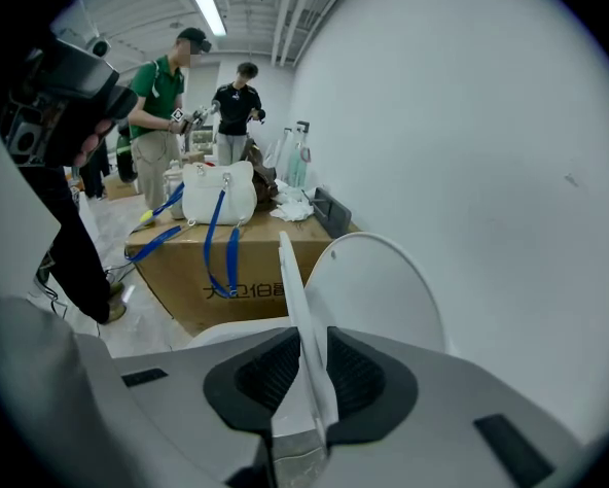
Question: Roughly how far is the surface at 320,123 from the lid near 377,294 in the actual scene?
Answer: 1362 mm

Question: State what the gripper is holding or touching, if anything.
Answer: The gripper's black-padded jaws are closed around the edge of a thin white panel.

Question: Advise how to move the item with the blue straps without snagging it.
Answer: Gather the loose blue straps first, then lift the white bag gently from the box.

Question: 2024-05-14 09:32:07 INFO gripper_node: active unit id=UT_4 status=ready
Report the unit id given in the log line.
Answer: UT_4

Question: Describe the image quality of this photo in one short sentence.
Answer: It is a wide-angle fisheye view with dark corners, and the image looks somewhat soft.

